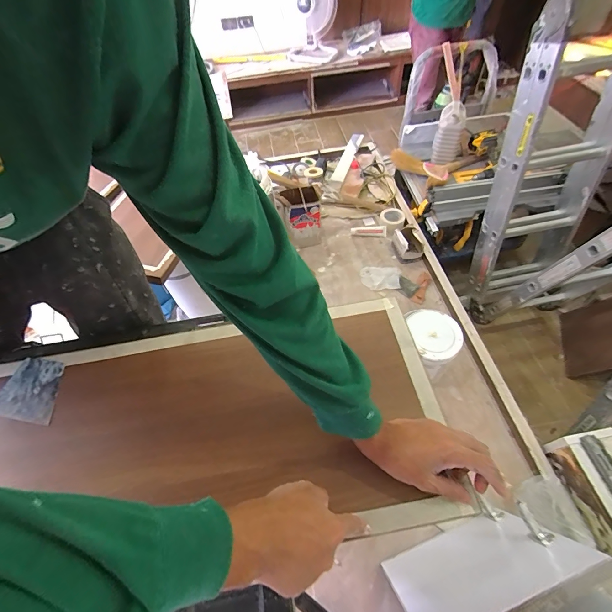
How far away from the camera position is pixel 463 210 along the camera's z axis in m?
1.353

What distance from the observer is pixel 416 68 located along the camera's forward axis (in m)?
1.375

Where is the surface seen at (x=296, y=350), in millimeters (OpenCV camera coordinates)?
(-9, 44, 331)

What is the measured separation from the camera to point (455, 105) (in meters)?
1.345

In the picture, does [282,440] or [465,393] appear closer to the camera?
[282,440]

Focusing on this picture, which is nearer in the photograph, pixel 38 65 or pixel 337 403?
pixel 38 65

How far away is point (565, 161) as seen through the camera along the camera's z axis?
1217mm

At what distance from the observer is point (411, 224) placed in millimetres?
1387

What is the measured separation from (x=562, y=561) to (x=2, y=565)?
776mm

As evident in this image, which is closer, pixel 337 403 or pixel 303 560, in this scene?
pixel 303 560

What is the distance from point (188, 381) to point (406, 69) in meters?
2.347

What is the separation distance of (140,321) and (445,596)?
0.739 m

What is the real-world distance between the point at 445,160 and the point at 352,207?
1.511 ft

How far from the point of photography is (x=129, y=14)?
0.150m

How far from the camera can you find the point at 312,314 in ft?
1.092

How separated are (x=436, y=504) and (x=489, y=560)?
42.3 cm

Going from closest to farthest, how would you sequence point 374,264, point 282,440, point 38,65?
point 38,65 → point 282,440 → point 374,264

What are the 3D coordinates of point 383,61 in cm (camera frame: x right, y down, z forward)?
(49.2, -154.4, 206.7)

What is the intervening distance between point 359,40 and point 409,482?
101.41 inches

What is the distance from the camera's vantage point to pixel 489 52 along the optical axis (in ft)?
4.198

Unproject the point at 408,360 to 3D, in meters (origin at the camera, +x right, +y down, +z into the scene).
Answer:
(0.160, 0.085, 0.511)

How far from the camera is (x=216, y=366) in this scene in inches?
21.03

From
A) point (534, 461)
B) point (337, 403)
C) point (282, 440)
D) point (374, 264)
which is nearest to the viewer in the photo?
point (337, 403)
